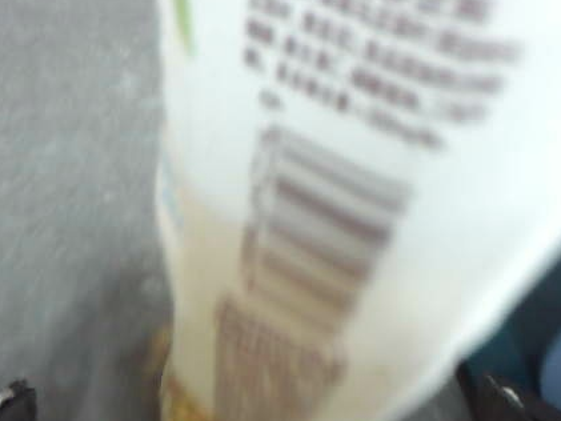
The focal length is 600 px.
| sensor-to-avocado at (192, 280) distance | avocado not found |
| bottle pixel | (343, 195) |
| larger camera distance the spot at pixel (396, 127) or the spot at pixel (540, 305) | the spot at pixel (540, 305) |
